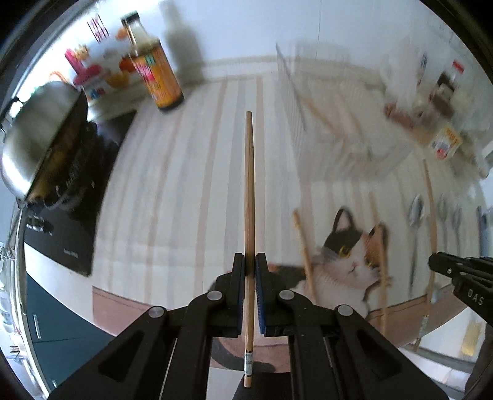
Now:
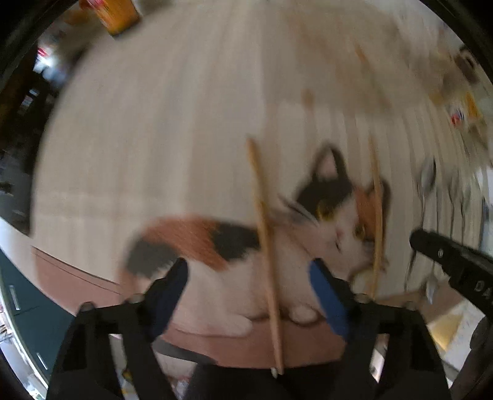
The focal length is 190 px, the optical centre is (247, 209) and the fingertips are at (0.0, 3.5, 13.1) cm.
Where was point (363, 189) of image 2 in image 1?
[367, 233]
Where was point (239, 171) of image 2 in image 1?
[289, 232]
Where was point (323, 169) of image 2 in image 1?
[339, 223]
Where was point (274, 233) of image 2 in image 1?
[314, 269]
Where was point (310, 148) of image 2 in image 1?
[331, 211]
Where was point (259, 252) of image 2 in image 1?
[306, 282]
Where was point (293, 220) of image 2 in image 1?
[325, 260]
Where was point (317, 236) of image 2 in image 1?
[341, 268]
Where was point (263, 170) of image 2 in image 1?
[304, 230]
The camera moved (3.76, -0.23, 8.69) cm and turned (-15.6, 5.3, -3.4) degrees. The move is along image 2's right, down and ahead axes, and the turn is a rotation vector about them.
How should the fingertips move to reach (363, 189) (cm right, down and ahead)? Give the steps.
Match in image 1: (367, 233)
Lens distortion: too large to triangulate
Depth by eye ≈ 15.2 cm
Right of the camera ≈ 10.8 cm
Down from the camera ≈ -1.9 cm
Offset = (right, down, depth) - fingertips = (10.8, -1.9, 15.2) - (0.0, 3.5, 13.1) = (10.8, -5.4, 2.1) cm
Would the fingertips close on that exact spot? no
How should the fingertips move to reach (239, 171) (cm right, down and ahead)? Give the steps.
Match in image 1: (289, 232)
Lens distortion: small
With the camera's turn undone = (289, 232) rotated by (15.6, -5.3, 3.4) degrees = (271, 182)
Shift in x = 271 - 239 = 32 px
Pixels from centre = 271 - 247 = 24 px
Depth = (focal length × move right - pixels from centre × move ahead) / shift = (190 × 3.76 - 24 × 8.69) / 32 = (714.4 - 208.56) / 32 = 505.84 / 32 = 15.8 cm
Right of the camera = (x - centre x) × depth / focal length = (239 - 247) × 15.8 / 190 = -0.7 cm
Down from the camera = (y - centre y) × depth / focal length = (171 - 209) × 15.8 / 190 = -3.2 cm
Offset = (right, down, depth) - fingertips = (-0.7, -3.2, 15.8) - (0.0, 3.5, 13.1) = (-0.7, -6.7, 2.7) cm
Would the fingertips close on that exact spot? no
